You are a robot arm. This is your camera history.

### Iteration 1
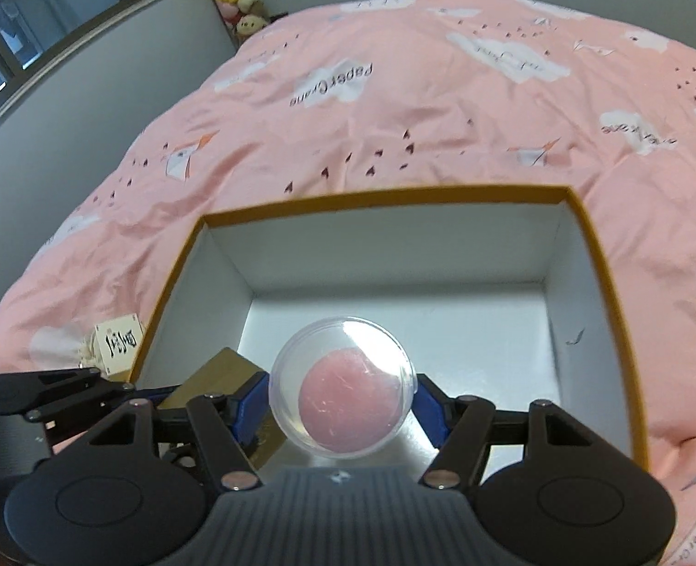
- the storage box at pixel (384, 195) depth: 9 inches.
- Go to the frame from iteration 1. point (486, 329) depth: 11 inches.

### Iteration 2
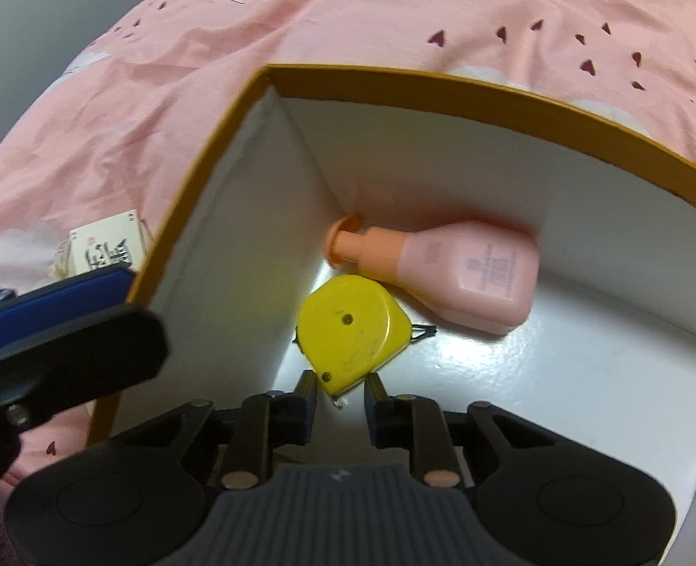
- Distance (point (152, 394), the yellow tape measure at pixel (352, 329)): 4 inches.
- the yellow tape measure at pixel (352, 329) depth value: 6 inches.

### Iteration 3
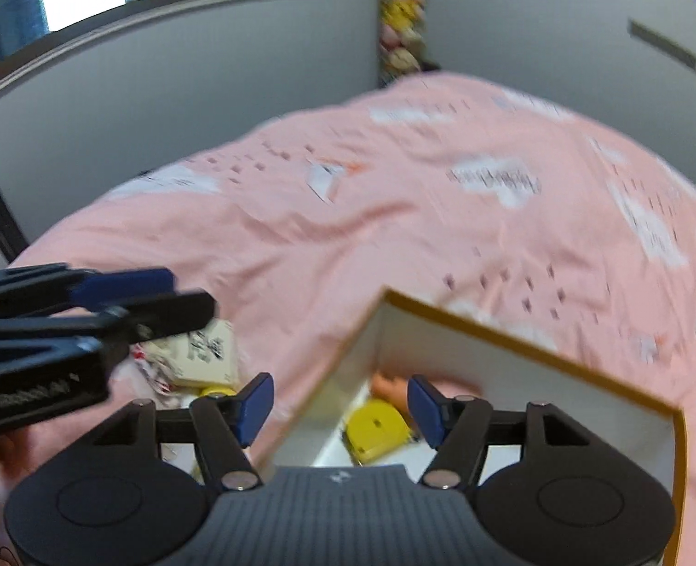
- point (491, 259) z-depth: 15 inches.
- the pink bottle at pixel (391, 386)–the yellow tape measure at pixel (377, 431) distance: 2 inches.
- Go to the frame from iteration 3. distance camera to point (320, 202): 19 inches.
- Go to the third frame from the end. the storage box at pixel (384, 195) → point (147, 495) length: 9 inches.
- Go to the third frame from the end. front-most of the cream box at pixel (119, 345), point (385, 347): Point (385, 347).
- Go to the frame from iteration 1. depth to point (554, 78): 18 inches.
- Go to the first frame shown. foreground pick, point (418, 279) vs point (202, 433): Point (202, 433).
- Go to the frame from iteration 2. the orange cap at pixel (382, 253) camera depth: 6 inches.
